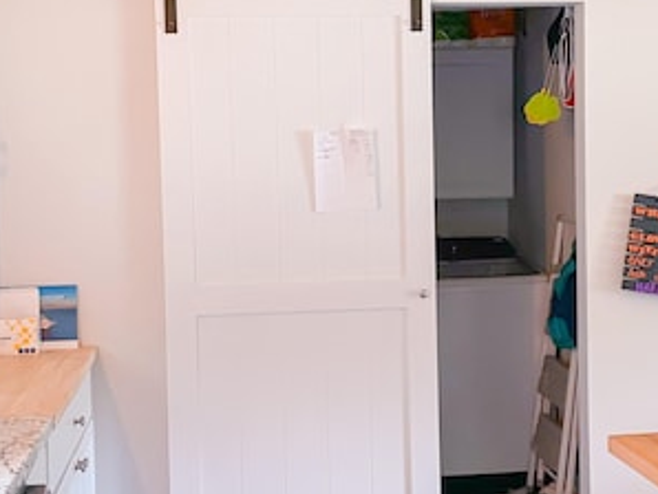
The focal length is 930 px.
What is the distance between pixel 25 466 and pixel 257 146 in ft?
4.40

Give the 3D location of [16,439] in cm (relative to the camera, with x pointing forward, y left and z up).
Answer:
(202, 68, -42)

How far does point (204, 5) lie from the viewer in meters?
2.88

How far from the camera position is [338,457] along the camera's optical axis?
3056 millimetres

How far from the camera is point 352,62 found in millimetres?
2950

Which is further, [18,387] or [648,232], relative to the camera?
[648,232]

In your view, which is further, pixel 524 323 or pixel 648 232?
pixel 524 323

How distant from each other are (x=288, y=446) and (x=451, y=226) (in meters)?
1.92

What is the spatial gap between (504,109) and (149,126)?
2.04 m

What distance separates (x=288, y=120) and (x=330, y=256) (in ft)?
1.51

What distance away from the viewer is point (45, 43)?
293 centimetres

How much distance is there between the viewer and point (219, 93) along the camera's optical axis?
2911mm

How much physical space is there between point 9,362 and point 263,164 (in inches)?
38.7

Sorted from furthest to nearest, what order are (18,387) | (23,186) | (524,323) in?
(524,323), (23,186), (18,387)

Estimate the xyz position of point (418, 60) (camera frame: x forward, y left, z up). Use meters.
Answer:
(2.97, -0.29, 0.60)

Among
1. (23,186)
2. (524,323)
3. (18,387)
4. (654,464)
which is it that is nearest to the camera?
(654,464)

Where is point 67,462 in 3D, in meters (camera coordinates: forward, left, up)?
(2.53, 0.71, -0.58)

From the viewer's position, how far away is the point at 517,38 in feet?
14.3

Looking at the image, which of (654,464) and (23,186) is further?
(23,186)

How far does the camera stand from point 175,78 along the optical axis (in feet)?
9.46

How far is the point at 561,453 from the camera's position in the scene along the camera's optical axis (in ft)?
11.8

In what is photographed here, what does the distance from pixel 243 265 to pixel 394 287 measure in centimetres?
49

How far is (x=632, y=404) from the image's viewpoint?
3.19m
